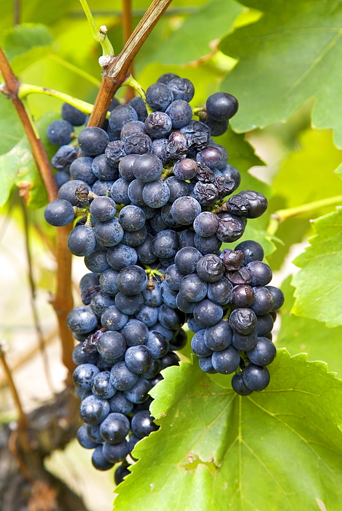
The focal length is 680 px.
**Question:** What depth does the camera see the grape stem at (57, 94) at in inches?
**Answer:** 15

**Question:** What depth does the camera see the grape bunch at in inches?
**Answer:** 14

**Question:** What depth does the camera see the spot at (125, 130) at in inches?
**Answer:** 14

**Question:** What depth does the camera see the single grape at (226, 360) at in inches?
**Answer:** 13

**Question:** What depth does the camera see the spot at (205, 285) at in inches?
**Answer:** 13

